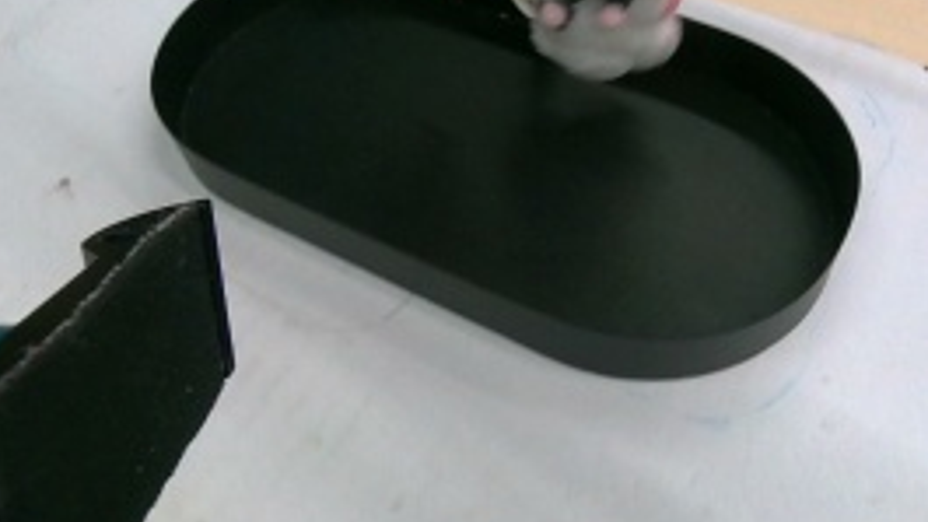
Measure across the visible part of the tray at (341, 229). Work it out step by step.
True size ~ 29.5 cm
Edges: (166, 37), (830, 259)
Size in the image = sqrt((830 - 166)**2 + (259 - 37)**2) = 700 px
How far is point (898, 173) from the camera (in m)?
0.302
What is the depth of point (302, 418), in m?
0.256
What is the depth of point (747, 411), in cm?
24.6
